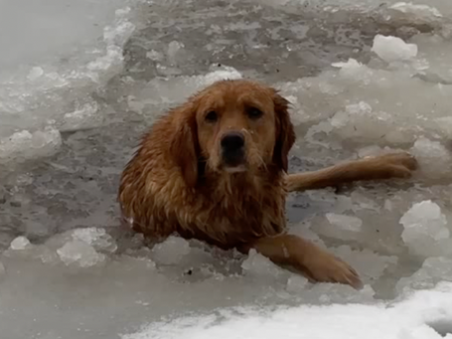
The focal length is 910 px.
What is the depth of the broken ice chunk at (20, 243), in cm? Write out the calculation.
Edges: (9, 244), (30, 243)
Actual span ≈ 11.0 cm
Span in pixels = √((30 - 9)² + (244 - 243)²) = 21 px
Distance = focal length × actual span / span in pixels = 910 × 11.0 / 21 = 476.7 cm
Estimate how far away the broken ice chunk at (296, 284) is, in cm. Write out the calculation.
Edges: (286, 283), (309, 283)
Actual span ≈ 10.5 cm
Span in pixels = 309 - 286 = 23 px
Distance = focal length × actual span / span in pixels = 910 × 10.5 / 23 = 415.4 cm
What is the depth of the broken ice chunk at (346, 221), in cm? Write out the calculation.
Edges: (325, 217), (362, 224)
Actual span ≈ 20.5 cm
Span in pixels = √((362 - 325)² + (224 - 217)²) = 38 px
Distance = focal length × actual span / span in pixels = 910 × 20.5 / 38 = 490.9 cm
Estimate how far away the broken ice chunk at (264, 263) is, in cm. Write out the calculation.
Edges: (249, 252), (287, 276)
Actual span ≈ 22.7 cm
Span in pixels = √((287 - 249)² + (276 - 252)²) = 45 px
Distance = focal length × actual span / span in pixels = 910 × 22.7 / 45 = 459.0 cm
